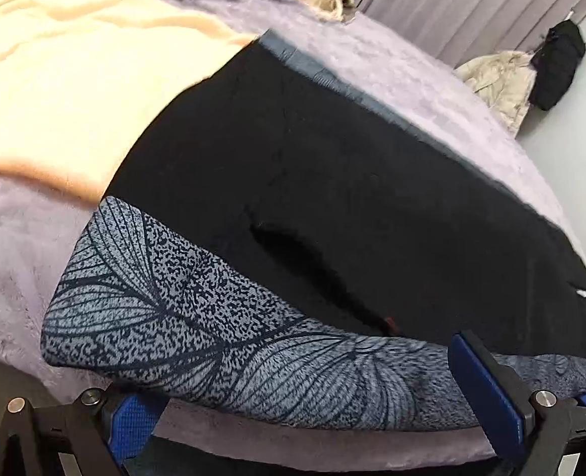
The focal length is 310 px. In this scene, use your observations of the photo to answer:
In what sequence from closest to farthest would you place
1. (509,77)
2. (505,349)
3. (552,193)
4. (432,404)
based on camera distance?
(432,404)
(505,349)
(552,193)
(509,77)

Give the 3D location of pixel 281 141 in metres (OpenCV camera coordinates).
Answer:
(-0.008, -0.061, 0.193)

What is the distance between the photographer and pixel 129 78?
18.1 centimetres

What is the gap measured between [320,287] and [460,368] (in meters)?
0.074

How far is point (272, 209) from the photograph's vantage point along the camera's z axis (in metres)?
0.154

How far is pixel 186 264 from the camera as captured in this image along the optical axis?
0.110 m

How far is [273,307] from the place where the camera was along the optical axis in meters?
0.121

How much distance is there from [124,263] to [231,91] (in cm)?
15.4

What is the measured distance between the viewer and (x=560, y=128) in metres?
1.385

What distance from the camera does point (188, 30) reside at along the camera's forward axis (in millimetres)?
288

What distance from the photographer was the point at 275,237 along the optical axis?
0.481 ft

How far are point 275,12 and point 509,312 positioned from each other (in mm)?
622

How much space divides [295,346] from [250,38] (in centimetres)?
34.6

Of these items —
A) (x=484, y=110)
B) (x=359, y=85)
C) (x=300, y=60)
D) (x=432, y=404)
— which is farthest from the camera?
(x=484, y=110)

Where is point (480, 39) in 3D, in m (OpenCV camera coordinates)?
(1.208, -1.334, 1.480)

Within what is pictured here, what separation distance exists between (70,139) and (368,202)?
0.612 ft

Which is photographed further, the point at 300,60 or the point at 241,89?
the point at 300,60

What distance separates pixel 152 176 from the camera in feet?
0.418

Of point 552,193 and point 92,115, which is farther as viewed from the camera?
point 552,193

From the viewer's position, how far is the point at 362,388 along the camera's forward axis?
0.112 metres

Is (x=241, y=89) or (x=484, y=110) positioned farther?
(x=484, y=110)

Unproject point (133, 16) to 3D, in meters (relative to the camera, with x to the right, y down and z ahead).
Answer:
(-0.189, -0.253, 0.256)

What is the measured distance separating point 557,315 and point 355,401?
1.050 ft
